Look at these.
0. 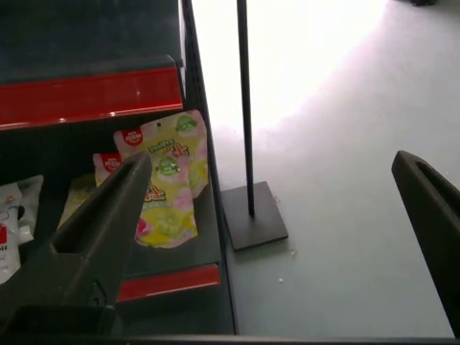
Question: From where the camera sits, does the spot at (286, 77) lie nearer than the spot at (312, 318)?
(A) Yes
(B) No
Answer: B

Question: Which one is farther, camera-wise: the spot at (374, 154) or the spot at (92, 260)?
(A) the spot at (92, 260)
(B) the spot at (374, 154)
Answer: B

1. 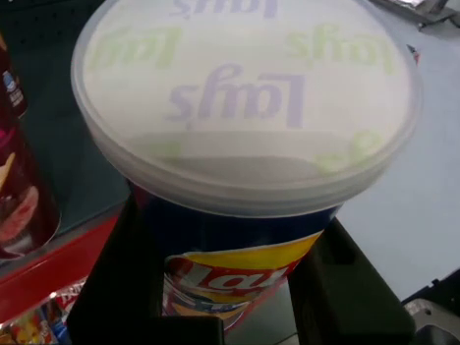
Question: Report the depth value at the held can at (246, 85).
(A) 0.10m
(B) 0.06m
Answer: B

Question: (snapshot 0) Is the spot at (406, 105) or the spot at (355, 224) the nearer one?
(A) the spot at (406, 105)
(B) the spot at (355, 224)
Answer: B

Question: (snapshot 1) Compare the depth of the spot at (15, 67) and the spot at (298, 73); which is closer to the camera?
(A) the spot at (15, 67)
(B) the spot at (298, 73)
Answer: B

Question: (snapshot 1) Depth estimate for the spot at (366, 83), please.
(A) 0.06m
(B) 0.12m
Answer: A

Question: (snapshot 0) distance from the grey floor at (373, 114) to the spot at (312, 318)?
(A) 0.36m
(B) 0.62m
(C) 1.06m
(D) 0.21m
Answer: C

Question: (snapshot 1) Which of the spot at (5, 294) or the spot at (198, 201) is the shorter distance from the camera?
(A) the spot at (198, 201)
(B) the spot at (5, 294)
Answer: A

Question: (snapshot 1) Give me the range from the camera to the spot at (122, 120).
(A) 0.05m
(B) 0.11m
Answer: A

